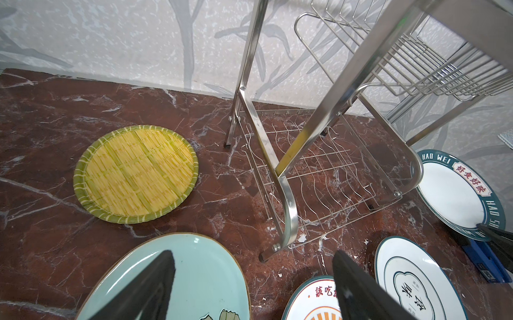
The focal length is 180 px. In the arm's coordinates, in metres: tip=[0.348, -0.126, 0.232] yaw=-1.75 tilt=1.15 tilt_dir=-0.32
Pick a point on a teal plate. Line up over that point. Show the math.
Teal plate: at (209, 292)
Going straight down, the gripper lands at: (207, 293)
Error right in the picture ≈ 0.002 m
Error up in the picture ≈ 0.001 m
Picture right, in the arm's axes = (cos(yaw), sin(yaw)) = (cos(-1.75), sin(-1.75)) = (-0.178, -0.984)
Picture up, in the arm's axes = (-sin(yaw), cos(yaw)) = (0.984, -0.178)
Move = error right × picture right + error up × picture up = 0.002 × (-0.178, -0.984) + 0.001 × (0.984, -0.178) = (0.001, -0.002) m
New position = tip + move = (0.348, -0.126) + (0.001, -0.002) = (0.349, -0.128) m
Distance to move = √(0.001² + (-0.002)²) = 0.002 m
Lined up to begin with (within 0.02 m)? 0.002 < 0.02, so yes
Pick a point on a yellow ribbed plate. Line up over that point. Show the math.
Yellow ribbed plate: at (136, 176)
Going straight down, the gripper lands at: (207, 293)
Error right in the picture ≈ -0.145 m
Error up in the picture ≈ 0.154 m
Picture right, in the arm's axes = (cos(yaw), sin(yaw)) = (cos(-1.75), sin(-1.75)) = (-0.178, -0.984)
Picture up, in the arm's axes = (-sin(yaw), cos(yaw)) = (0.984, -0.178)
Move = error right × picture right + error up × picture up = -0.145 × (-0.178, -0.984) + 0.154 × (0.984, -0.178) = (0.177, 0.115) m
New position = tip + move = (0.348, -0.126) + (0.177, 0.115) = (0.525, -0.011) m
Distance to move = √(0.177² + 0.115²) = 0.211 m
Lined up to begin with (within 0.02 m)? 0.211 ≥ 0.02, so no
